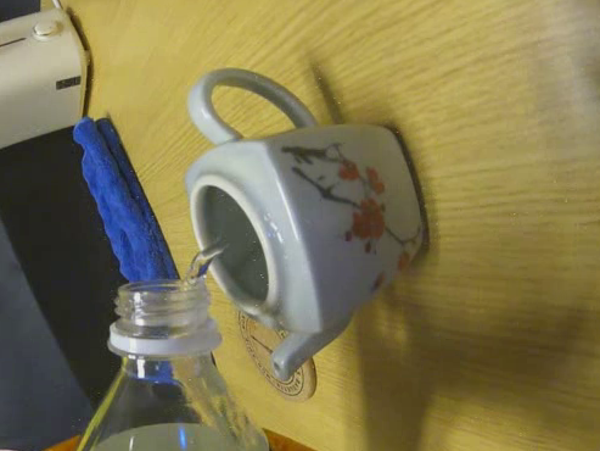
> Measured from the camera, is the spot at pixel (162,271) farther than the spot at pixel (59,244)?
No.
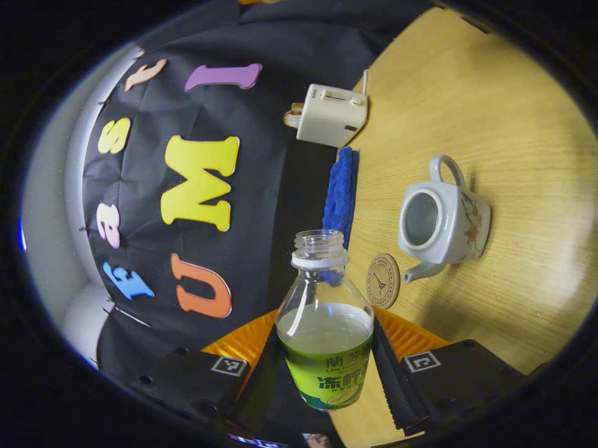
> Measured from the camera, is the spot at pixel (431,297) farther than the spot at pixel (156,248)?
No.
